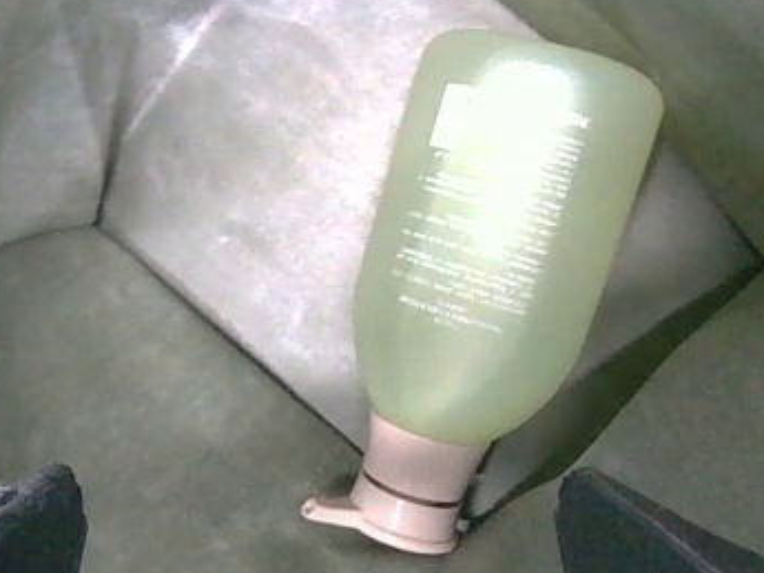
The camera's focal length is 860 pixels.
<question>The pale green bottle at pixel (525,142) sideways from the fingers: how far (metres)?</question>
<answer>right: 0.066 meters</answer>
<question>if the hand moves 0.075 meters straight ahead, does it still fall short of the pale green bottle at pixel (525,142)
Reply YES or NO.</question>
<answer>YES</answer>
